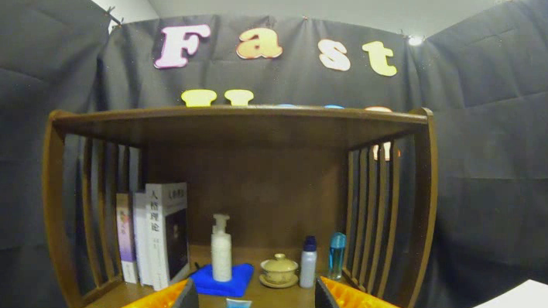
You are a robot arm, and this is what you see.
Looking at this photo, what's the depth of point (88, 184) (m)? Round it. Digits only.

0.35

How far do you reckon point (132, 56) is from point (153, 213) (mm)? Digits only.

1054

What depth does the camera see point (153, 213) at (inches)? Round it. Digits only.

17

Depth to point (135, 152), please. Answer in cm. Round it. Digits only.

56

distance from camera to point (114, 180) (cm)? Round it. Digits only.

45

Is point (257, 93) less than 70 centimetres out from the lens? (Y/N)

N.

